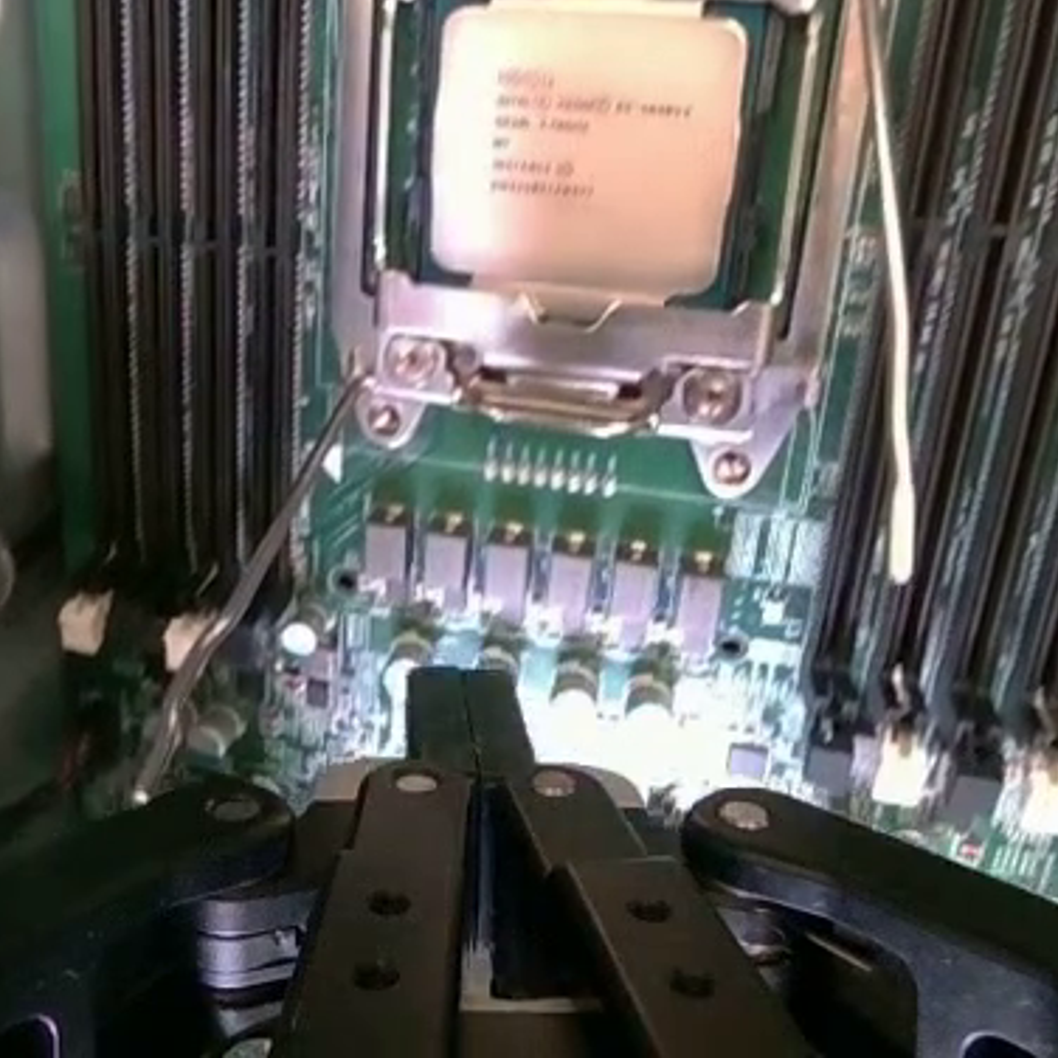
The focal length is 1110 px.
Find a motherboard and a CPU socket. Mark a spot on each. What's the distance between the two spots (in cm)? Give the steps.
Motherboard: pixel (735, 113), depth: about 15.3 cm
CPU socket: pixel (606, 80), depth: about 15.7 cm
Offset across the image: about 1.8 cm
Depth offset = 15.7 - 15.3 = 0.4 cm
Total distance = sqrt(offset across the image^2 + depth offset^2) = sqrt(1.8^2 + 0.4^2) = 1.8 cm
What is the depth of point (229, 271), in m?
0.187
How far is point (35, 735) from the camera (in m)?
0.219
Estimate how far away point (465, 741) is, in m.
0.125
